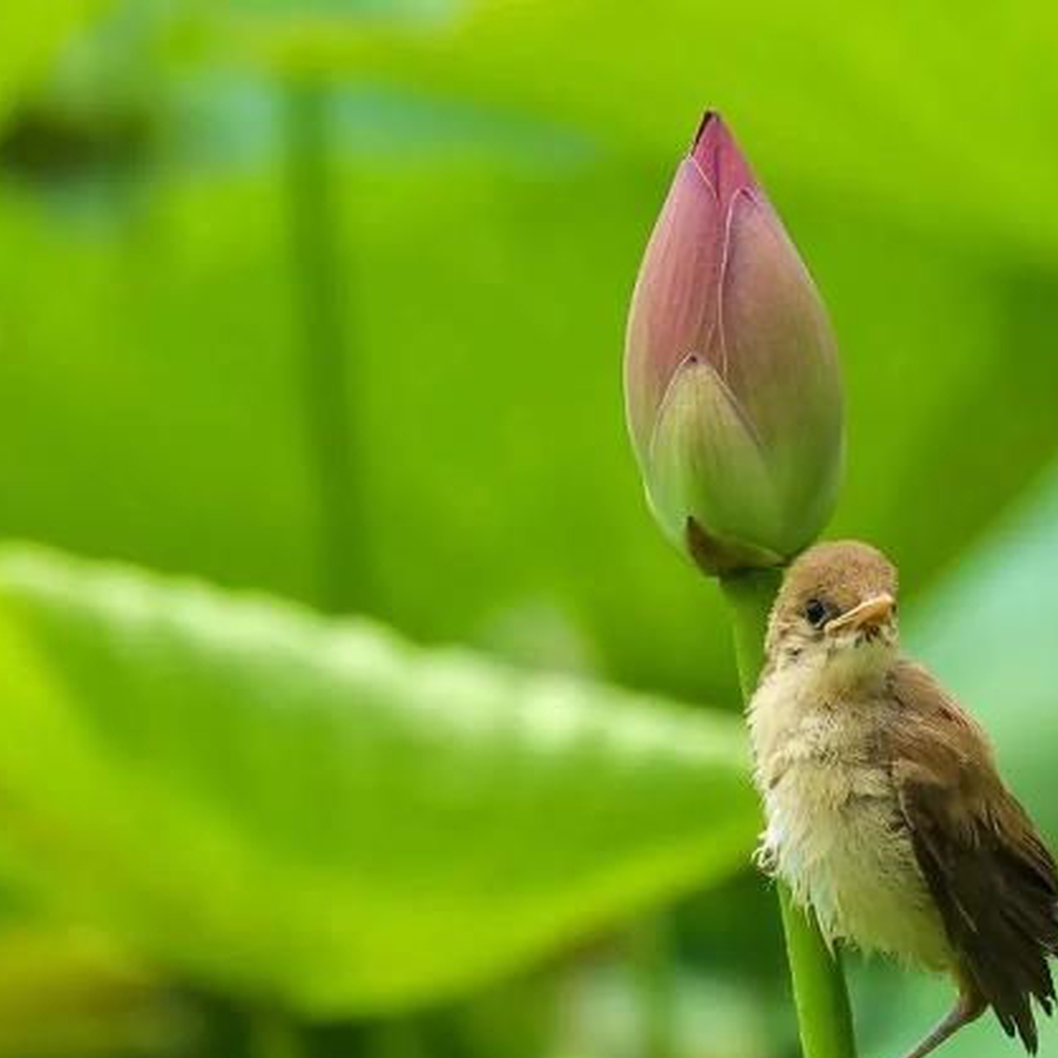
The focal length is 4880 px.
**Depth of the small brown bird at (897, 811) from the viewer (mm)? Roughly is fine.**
866

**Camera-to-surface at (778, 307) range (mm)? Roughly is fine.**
831

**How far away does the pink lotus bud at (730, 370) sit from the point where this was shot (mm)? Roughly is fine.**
827

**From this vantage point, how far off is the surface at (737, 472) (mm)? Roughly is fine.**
825

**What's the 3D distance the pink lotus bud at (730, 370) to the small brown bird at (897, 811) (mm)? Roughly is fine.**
89

